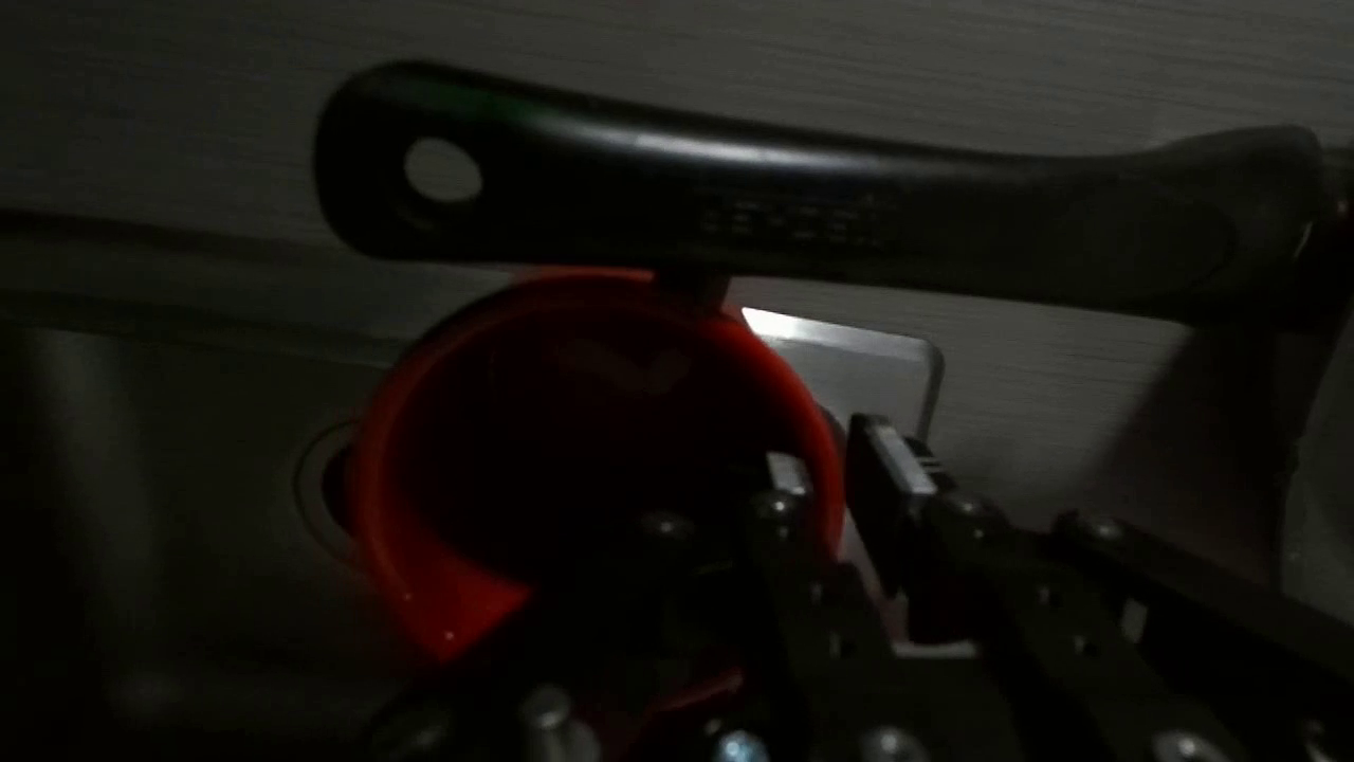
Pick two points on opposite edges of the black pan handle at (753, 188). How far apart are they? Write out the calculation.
Real span: about 18.0 cm
Edges: (313, 156), (1312, 230)
Span in the image = sqrt((1312 - 313)^2 + (230 - 156)^2) = 1002 px
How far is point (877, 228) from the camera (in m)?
0.13
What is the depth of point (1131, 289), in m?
0.14
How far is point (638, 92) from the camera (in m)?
0.19
